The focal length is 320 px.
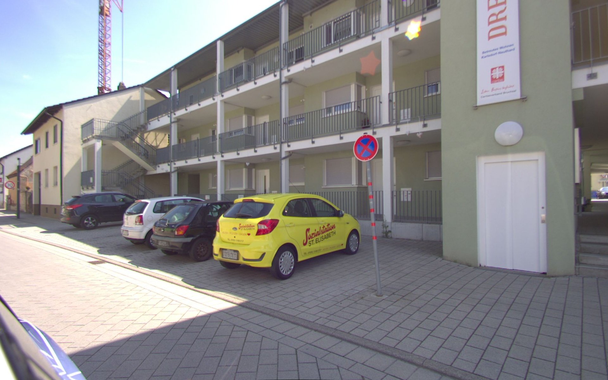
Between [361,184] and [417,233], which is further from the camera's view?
[361,184]

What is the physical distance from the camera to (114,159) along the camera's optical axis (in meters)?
22.4

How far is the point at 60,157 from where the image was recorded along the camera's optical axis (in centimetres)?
2073

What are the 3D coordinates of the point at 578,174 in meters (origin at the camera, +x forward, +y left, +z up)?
(5.41, -4.78, 0.24)

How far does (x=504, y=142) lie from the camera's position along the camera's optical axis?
615 centimetres

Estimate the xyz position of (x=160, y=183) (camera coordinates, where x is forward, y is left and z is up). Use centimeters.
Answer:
(2470, 1089, 41)

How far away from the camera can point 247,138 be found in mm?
14654

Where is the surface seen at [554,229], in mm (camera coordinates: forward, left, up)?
(5639, -4556, -700)

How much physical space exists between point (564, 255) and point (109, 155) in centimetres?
2474

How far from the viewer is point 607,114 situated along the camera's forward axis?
286 inches

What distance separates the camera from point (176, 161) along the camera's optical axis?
19646 mm

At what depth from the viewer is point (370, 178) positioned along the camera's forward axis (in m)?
13.0

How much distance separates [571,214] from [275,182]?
42.1ft

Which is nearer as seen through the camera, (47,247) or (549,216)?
(549,216)

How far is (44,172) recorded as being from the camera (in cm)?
2449

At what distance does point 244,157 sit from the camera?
14860 mm

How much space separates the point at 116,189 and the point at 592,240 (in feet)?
75.8

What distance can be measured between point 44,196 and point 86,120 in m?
8.11

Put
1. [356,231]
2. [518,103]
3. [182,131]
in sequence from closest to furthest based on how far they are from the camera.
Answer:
1. [518,103]
2. [356,231]
3. [182,131]

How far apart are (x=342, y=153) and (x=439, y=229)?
529 centimetres

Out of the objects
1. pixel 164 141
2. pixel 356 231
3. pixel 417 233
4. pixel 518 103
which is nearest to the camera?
pixel 518 103

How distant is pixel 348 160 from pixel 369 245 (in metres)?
4.75

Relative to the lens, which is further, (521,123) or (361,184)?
(361,184)
